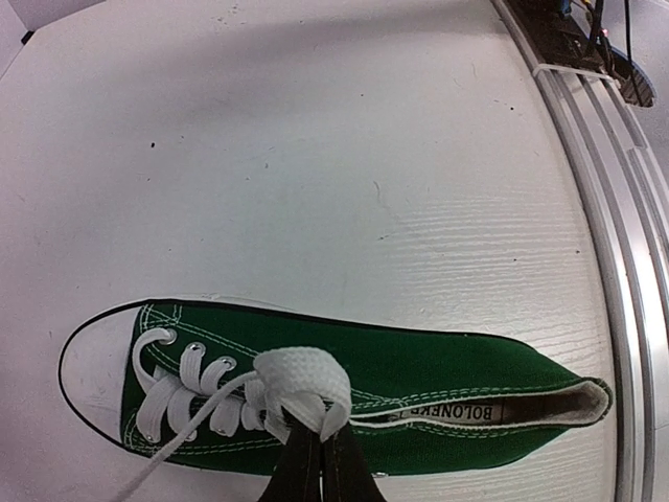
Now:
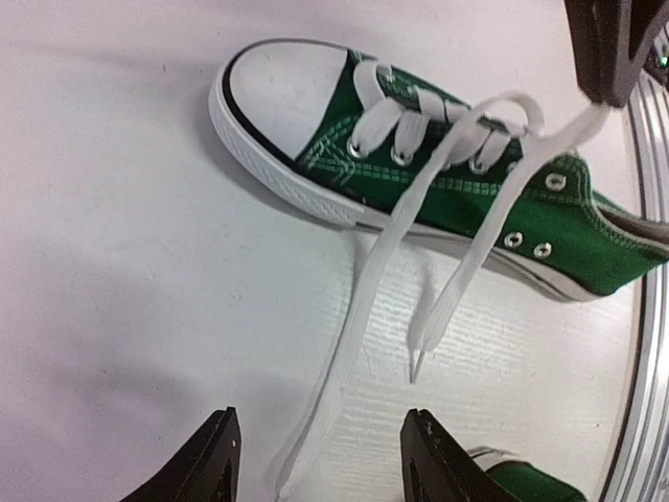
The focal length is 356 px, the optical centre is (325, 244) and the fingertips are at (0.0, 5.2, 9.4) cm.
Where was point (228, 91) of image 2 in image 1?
[64, 394]
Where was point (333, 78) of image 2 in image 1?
[122, 365]
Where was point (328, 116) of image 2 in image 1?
[125, 408]
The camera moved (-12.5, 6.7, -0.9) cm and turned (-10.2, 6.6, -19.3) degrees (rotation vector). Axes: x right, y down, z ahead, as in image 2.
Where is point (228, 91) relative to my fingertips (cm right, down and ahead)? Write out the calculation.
Same point in image 1: (64, 394)
Lens distortion: too large to triangulate
Depth by eye ≈ 14.0 cm
Right of the camera ≈ -4.2 cm
Down from the camera ≈ -6.6 cm
Offset = (right, down, depth) − fingertips = (-4.2, -6.6, 14.0) − (0.0, 5.2, 9.4) = (-4.2, -11.8, 4.6) cm
Is that point where the fingertips would close? no
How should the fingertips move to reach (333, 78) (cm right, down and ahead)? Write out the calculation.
Same point in image 1: (122, 365)
Lens distortion: too large to triangulate
Depth by eye ≈ 14.4 cm
Right of the camera ≈ 0.4 cm
Down from the camera ≈ -7.2 cm
Offset = (right, down, depth) − fingertips = (0.4, -7.2, 14.4) − (0.0, 5.2, 9.4) = (0.4, -12.4, 5.0) cm
Is that point where the fingertips would close? no
